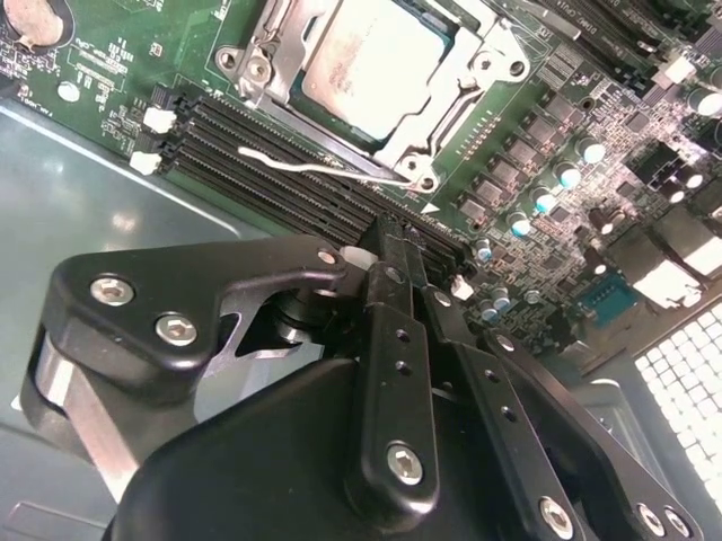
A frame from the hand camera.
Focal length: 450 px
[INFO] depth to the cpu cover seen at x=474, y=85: 17 centimeters
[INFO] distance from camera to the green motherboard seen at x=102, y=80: 18 centimeters
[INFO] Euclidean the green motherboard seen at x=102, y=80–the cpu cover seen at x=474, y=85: 15 centimeters
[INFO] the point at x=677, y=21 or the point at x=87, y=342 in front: the point at x=87, y=342
